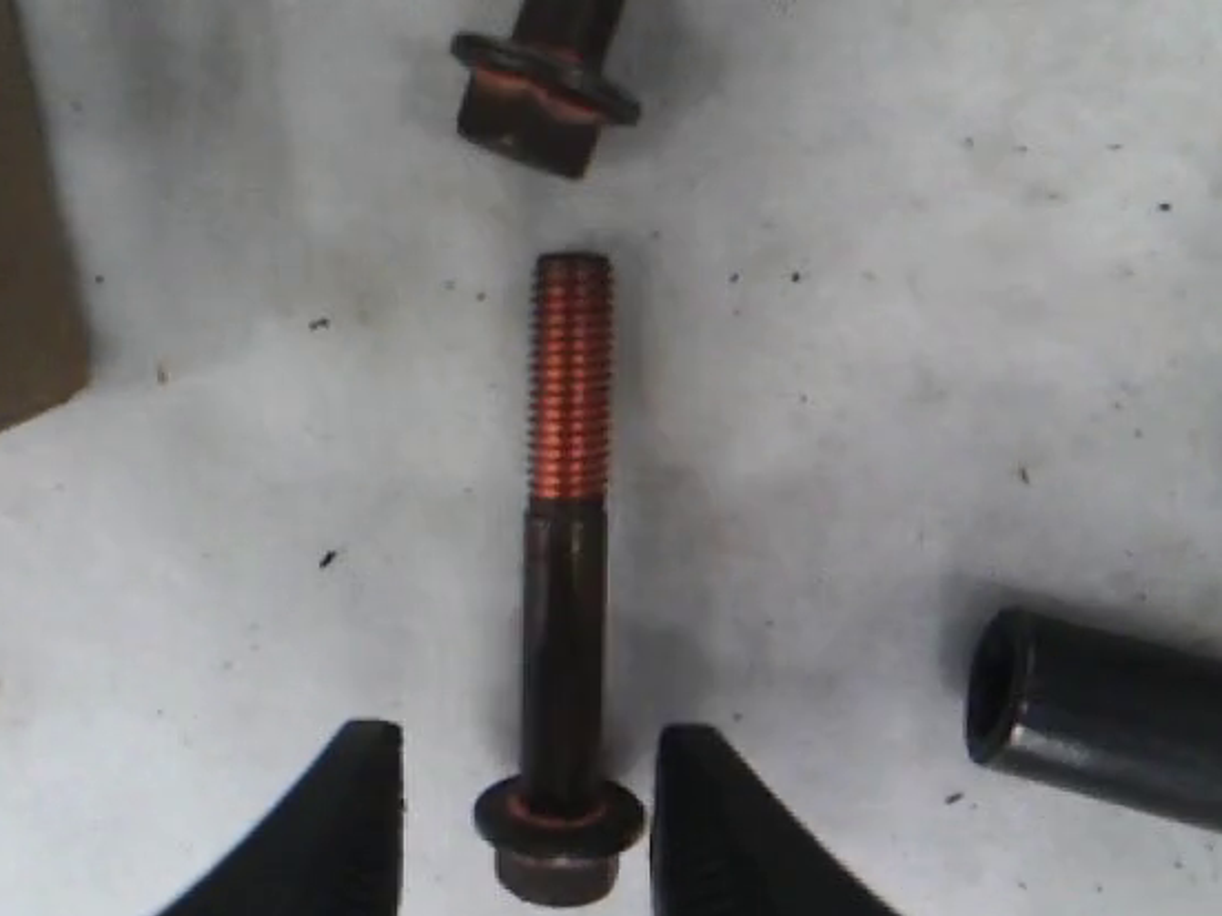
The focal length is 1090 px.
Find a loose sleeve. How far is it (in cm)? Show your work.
Pixel: (1098, 708)
Edge pixels: (1084, 793), (1124, 634)
Apparent span = √((1124 − 1084)² + (793 − 634)²) = 164 px
Physical span ≈ 1.7 cm
Depth = focal length × physical span / apparent span = 1090 × 1.7 / 164 = 11.3 cm
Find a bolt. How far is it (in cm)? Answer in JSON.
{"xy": [566, 597], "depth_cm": 12.3}
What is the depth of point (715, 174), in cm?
11.8
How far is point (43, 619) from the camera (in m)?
0.15
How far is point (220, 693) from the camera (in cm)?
14.6
